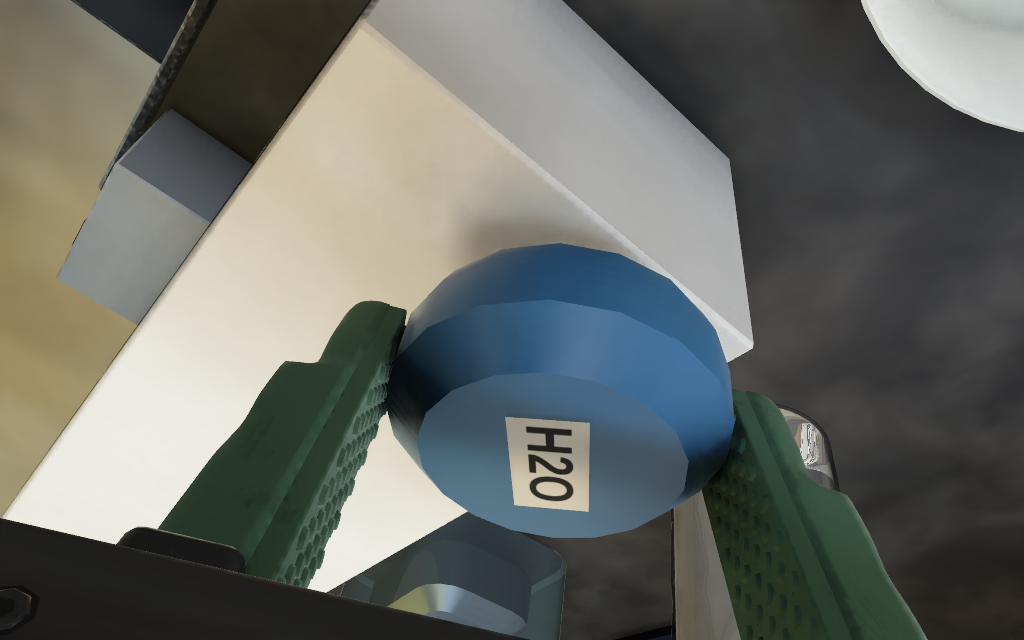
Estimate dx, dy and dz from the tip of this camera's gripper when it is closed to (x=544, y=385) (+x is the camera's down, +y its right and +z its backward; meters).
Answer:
(-0.004, -0.004, 0.032)

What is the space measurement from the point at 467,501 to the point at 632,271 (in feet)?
0.181

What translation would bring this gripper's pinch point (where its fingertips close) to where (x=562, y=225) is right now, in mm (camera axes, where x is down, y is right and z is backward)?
(-36, 3, -20)

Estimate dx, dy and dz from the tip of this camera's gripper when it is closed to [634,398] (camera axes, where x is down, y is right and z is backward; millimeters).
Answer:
(-2, 10, 33)

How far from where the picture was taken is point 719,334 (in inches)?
7.41

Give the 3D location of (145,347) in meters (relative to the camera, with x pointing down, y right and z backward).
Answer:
(0.008, -0.107, -0.223)

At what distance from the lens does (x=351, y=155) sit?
0.167 metres

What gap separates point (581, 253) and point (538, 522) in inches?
2.15

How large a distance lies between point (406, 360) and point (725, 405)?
0.055 m

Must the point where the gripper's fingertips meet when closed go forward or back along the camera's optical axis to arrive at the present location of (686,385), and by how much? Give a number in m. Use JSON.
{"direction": "back", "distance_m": 0.029}

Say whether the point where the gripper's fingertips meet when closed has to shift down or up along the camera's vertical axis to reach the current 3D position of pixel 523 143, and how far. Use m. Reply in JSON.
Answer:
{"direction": "up", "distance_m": 0.052}

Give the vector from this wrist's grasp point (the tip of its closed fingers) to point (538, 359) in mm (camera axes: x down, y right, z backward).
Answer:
(-8, -5, 34)

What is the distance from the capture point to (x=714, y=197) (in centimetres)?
22.5

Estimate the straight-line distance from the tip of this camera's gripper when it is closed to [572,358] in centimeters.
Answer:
3.5

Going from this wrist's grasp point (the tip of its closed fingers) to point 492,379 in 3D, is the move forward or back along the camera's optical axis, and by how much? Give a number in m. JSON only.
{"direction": "back", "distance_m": 0.031}

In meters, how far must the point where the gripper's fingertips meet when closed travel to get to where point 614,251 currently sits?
0.041

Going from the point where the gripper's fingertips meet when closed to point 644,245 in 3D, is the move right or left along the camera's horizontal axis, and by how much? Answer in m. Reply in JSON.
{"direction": "right", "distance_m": 0.022}

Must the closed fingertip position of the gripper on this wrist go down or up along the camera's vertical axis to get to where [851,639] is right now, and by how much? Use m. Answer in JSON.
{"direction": "down", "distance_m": 0.025}

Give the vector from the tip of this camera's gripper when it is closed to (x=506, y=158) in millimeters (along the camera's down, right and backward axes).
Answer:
(-49, -10, -10)

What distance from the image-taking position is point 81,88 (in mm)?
1135
